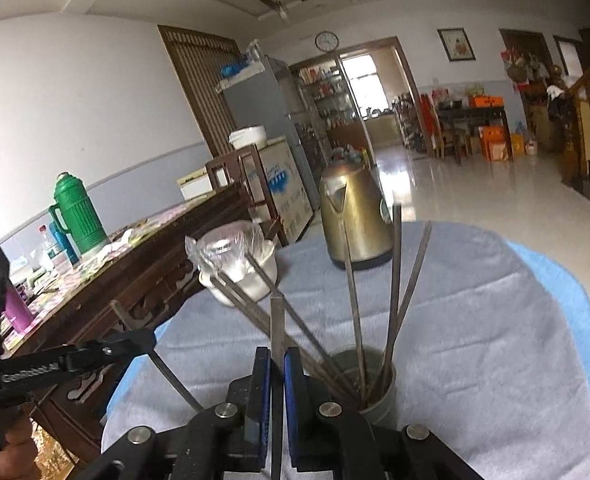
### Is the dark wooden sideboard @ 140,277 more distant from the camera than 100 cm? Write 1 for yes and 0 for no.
0

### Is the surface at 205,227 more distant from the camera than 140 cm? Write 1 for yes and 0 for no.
0

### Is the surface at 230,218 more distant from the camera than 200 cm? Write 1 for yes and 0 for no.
0

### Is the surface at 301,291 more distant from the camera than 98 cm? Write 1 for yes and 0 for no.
0

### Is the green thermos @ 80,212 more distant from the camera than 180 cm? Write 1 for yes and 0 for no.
0

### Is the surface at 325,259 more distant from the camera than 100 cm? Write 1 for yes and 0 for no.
0

